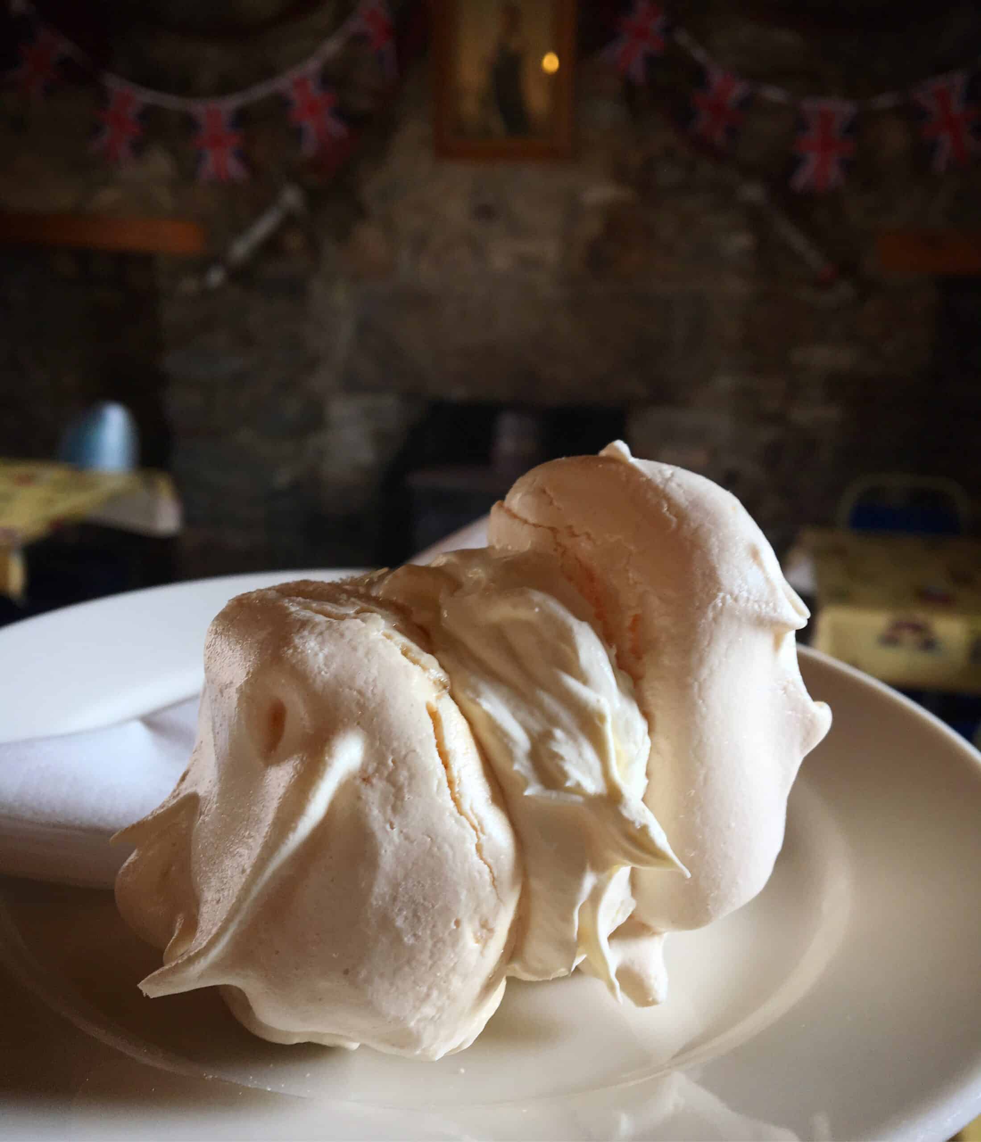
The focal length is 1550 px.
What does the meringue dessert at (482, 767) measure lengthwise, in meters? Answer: around 0.115 m
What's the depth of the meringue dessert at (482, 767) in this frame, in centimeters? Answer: around 23.5 cm
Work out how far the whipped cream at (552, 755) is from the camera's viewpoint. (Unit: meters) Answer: around 0.234 m
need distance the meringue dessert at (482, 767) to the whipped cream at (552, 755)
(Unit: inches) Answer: around 0.4 in
